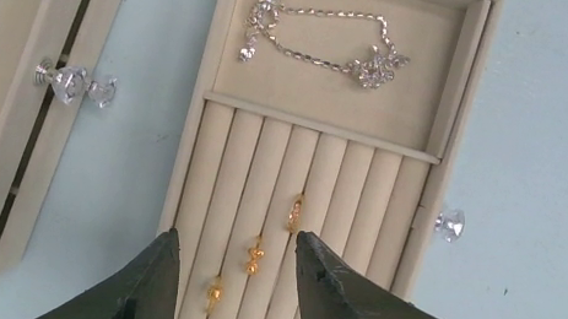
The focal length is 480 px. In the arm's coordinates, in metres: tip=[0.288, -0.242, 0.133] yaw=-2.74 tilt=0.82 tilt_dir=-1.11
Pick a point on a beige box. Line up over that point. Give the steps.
Beige box: pixel (281, 129)
Where the gripper would land: (252, 205)
Offset right in the image ≈ 0.016 m
Offset up in the image ≈ 0.040 m
Image right, in the arm's axes = (cos(yaw), sin(yaw)) = (cos(-2.74), sin(-2.74)) = (-0.920, -0.391)
Image up, in the arm's axes = (-sin(yaw), cos(yaw)) = (0.391, -0.920)
Move = offset right × image right + offset up × image up = 0.016 × (-0.920, -0.391) + 0.040 × (0.391, -0.920) = (0.001, -0.043) m
Target = tip + move = (0.288, -0.242) + (0.001, -0.043) = (0.289, -0.285) m
Length of the move = √(0.001² + (-0.043)²) = 0.043 m
Lined up already (within 0.02 m)? 0.043 ≥ 0.02, so no
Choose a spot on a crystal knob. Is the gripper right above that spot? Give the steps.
Crystal knob: pixel (69, 82)
Where the gripper would land: (252, 205)
Offset right in the image ≈ -0.078 m
Offset up in the image ≈ 0.059 m
Image right, in the arm's axes = (cos(yaw), sin(yaw)) = (cos(-2.74), sin(-2.74)) = (-0.920, -0.391)
Image up, in the arm's axes = (-sin(yaw), cos(yaw)) = (0.391, -0.920)
Move = offset right × image right + offset up × image up = -0.078 × (-0.920, -0.391) + 0.059 × (0.391, -0.920) = (0.095, -0.024) m
Target = tip + move = (0.288, -0.242) + (0.095, -0.024) = (0.383, -0.266) m
Length of the move = √(0.095² + (-0.024)²) = 0.098 m
Lined up (within 0.02 m)? 0.098 ≥ 0.02, so no
